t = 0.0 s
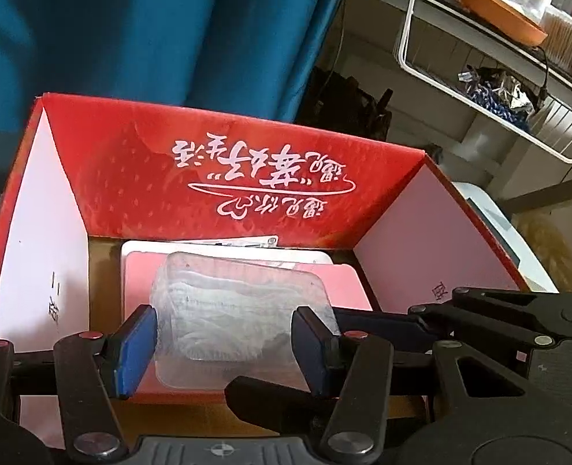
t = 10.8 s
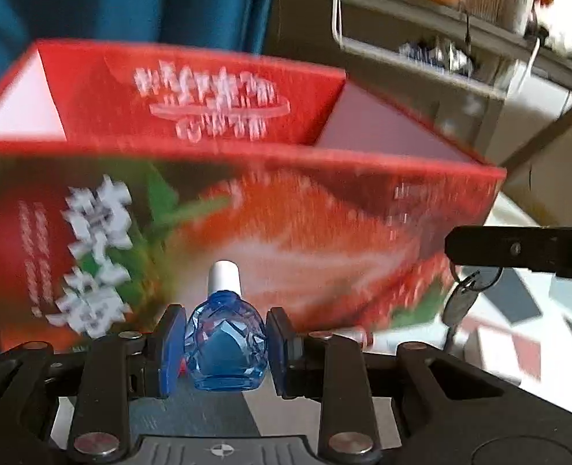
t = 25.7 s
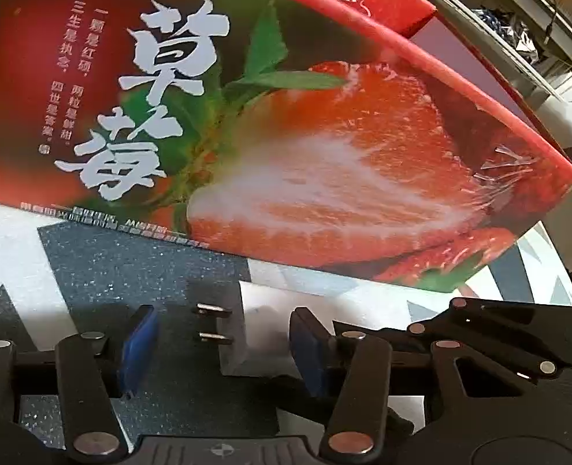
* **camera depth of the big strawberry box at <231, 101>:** 5.5 inches.
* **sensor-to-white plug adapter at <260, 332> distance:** 6.5 inches.
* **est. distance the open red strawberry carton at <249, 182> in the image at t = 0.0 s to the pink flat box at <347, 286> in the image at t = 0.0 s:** 4.3 inches.
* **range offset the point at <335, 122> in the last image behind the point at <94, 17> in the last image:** 2.0 inches.
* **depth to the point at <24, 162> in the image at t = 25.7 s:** 5.5 inches.
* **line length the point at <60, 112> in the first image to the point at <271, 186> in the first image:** 6.3 inches.
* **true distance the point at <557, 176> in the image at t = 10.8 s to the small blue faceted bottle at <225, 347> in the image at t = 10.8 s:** 55.2 inches.
